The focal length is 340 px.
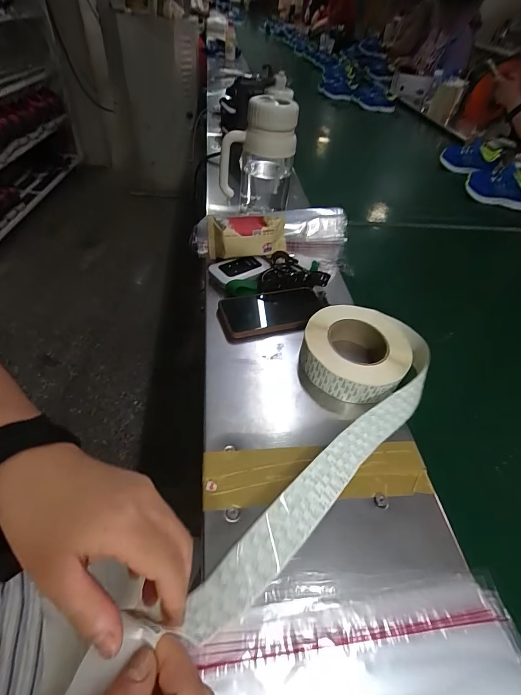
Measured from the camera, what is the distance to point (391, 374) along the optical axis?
407mm

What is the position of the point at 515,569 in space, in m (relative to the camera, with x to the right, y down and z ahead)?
(0.340, 0.296, 0.454)

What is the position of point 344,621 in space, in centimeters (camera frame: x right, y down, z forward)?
(6.7, 21.9, 27.2)

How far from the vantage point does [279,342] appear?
485mm

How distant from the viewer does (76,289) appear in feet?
5.189

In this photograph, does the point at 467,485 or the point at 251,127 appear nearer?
the point at 467,485

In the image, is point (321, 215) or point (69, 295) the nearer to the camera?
point (321, 215)

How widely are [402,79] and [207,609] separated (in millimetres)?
2872

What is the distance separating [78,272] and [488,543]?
69.19 inches

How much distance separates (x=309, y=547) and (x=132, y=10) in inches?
82.13

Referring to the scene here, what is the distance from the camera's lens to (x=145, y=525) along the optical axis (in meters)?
0.196

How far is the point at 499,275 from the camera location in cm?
82.4

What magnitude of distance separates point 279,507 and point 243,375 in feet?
0.561

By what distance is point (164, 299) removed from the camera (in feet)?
5.448

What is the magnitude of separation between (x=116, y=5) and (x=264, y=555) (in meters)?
2.094

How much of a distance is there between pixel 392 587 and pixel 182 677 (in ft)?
0.678

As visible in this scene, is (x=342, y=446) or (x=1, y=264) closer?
(x=342, y=446)

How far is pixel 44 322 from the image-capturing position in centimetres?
146.4

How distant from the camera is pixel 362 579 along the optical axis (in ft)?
0.978

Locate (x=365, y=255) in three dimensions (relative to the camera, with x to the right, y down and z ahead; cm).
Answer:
(26.1, -22.9, 84.7)

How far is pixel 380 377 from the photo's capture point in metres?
0.403

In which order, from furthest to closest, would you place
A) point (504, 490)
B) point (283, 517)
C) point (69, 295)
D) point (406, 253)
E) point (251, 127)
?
point (69, 295)
point (406, 253)
point (251, 127)
point (504, 490)
point (283, 517)

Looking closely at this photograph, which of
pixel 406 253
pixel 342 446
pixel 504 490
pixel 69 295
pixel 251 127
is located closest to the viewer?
pixel 342 446
